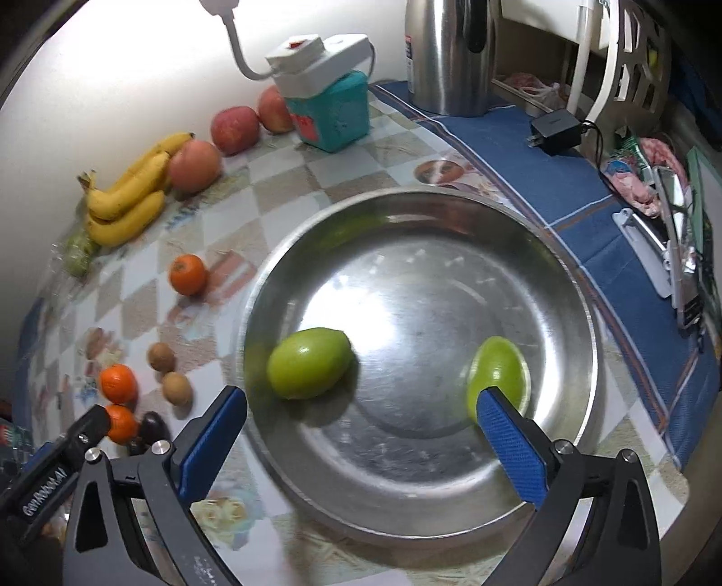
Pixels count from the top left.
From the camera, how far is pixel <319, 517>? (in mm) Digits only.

110

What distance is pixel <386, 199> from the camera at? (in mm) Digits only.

193

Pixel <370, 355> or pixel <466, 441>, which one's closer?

pixel <466, 441>

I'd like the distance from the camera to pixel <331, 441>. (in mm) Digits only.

155

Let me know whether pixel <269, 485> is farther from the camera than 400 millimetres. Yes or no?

No.

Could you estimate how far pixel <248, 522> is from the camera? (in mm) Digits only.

135

